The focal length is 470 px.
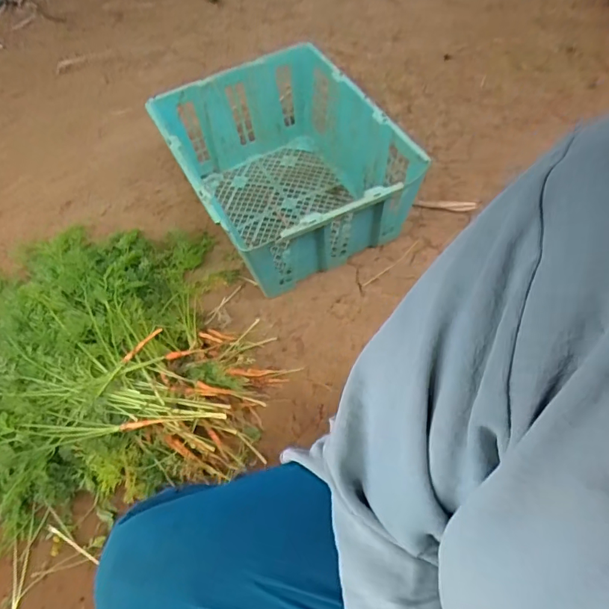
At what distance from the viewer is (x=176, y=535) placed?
369mm

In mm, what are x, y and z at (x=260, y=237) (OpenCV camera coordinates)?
(-95, -145, 1023)

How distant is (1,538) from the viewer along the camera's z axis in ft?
2.37

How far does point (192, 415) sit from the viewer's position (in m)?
0.76

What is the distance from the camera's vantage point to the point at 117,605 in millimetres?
342

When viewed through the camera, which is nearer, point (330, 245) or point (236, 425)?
point (236, 425)

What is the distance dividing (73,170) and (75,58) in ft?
1.44

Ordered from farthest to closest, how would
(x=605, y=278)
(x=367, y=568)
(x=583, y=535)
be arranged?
(x=367, y=568)
(x=583, y=535)
(x=605, y=278)

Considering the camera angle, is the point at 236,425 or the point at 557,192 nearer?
the point at 557,192

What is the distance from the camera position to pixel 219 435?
779 millimetres

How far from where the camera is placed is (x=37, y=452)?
29.38 inches

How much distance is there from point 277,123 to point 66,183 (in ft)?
1.79

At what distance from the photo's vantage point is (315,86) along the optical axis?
3.493 ft

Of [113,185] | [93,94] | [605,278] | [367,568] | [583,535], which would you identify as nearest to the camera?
[605,278]

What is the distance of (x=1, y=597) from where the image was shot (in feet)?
2.24

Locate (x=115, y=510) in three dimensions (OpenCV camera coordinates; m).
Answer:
(-0.294, 0.319, 0.737)

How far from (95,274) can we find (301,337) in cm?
41.8

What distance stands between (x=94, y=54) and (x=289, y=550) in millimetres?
1541

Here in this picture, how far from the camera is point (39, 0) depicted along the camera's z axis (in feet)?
5.34

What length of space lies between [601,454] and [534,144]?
113.5cm

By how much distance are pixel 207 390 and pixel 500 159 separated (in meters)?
0.83

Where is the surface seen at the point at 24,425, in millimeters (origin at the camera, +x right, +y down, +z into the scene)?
(-449, 195, 762)

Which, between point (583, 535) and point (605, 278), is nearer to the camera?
point (605, 278)
